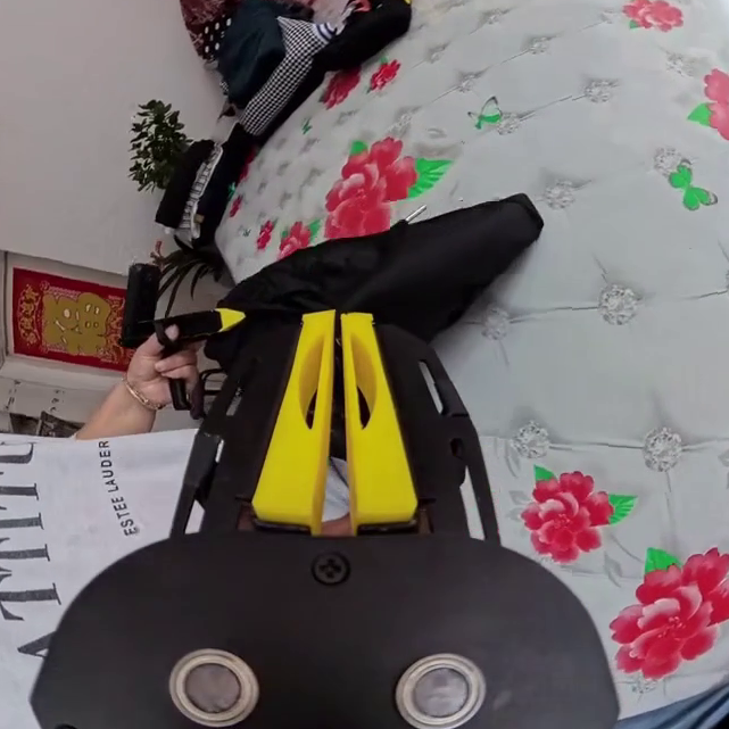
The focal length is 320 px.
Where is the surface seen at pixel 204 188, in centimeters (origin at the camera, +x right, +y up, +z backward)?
(-46.0, 50.7, -75.6)

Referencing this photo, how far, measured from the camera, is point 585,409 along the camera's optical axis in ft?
0.667

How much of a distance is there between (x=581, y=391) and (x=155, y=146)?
1381 mm

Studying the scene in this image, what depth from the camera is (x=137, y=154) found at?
0.839 m

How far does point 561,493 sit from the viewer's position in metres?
0.208

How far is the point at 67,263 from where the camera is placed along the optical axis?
3.639ft

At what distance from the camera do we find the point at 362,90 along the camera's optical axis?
1.379ft

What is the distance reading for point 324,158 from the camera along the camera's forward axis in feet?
1.563

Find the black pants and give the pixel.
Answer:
[409, 265]

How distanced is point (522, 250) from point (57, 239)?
6.078 feet

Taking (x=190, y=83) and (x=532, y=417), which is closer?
(x=532, y=417)

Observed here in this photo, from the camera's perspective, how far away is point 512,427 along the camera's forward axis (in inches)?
9.54

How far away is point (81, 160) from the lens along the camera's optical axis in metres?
0.867

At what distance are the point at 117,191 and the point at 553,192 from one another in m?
1.691

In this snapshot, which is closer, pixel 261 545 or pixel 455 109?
pixel 261 545

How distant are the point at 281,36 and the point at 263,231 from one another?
18.78 inches

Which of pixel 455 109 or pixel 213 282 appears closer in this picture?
pixel 455 109

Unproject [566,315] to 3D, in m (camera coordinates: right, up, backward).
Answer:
(0.154, 0.032, -0.216)
